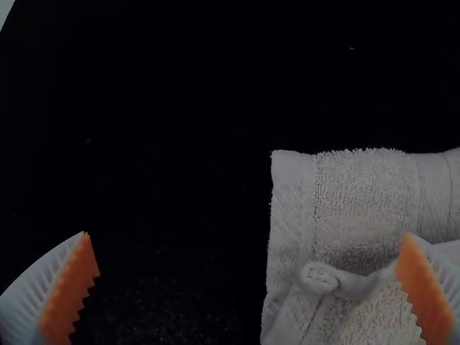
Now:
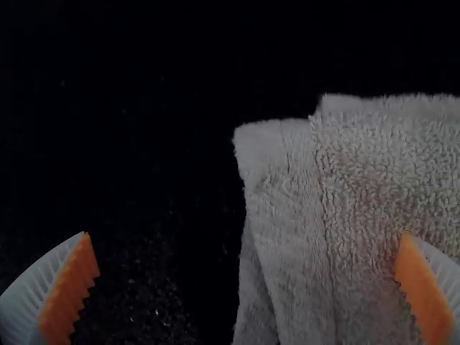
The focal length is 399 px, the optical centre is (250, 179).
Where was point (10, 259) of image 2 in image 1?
hidden
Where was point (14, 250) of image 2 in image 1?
hidden
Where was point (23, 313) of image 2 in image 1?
on the gripper
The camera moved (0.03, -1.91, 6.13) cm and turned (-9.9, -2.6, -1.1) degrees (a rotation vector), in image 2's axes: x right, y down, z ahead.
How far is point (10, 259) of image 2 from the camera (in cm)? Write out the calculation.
Same point in image 1: hidden, so can't triangulate
Estimated depth ~ 16.0 cm
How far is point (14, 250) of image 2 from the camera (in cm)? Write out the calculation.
Same point in image 1: hidden, so can't triangulate
Estimated depth ~ 16.0 cm
